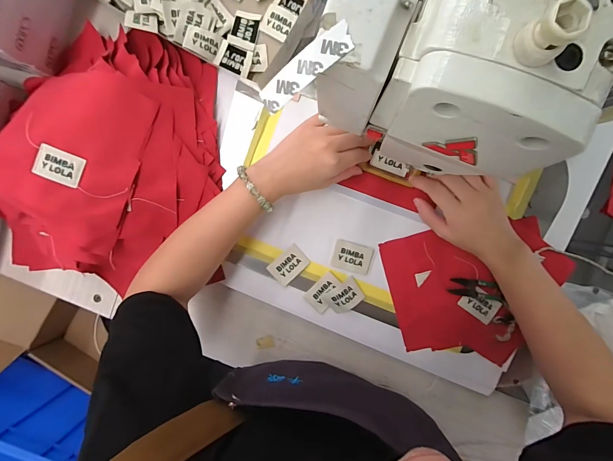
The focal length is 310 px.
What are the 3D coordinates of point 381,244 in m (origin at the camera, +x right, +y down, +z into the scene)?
(0.099, 0.018, 0.410)

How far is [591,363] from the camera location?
31.9 cm

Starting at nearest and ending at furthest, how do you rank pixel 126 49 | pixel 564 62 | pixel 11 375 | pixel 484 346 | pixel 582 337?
pixel 564 62
pixel 582 337
pixel 126 49
pixel 484 346
pixel 11 375

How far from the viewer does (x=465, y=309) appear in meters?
0.407

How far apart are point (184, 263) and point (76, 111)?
215 millimetres

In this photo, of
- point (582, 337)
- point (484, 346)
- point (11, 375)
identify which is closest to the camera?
point (582, 337)

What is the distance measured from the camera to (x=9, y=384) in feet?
2.033

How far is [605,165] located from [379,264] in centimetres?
30.6

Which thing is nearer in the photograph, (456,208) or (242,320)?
(456,208)

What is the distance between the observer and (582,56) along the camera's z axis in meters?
0.143

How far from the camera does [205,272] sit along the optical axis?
1.172 ft

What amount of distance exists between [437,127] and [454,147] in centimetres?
2.1

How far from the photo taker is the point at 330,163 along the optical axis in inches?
13.27

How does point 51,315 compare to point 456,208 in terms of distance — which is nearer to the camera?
point 456,208

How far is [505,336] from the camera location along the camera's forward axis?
15.81 inches

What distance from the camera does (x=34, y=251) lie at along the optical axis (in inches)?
17.65

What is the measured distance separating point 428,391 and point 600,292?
0.263m

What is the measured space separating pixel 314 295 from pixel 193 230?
0.176 m

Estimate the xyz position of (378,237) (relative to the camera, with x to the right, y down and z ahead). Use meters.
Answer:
(0.095, 0.009, 0.406)

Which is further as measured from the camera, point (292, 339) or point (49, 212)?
point (292, 339)

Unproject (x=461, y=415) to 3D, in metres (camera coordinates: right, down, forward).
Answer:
(0.217, 0.259, 0.435)

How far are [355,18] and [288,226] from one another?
0.916 feet

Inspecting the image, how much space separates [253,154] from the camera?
0.415 meters
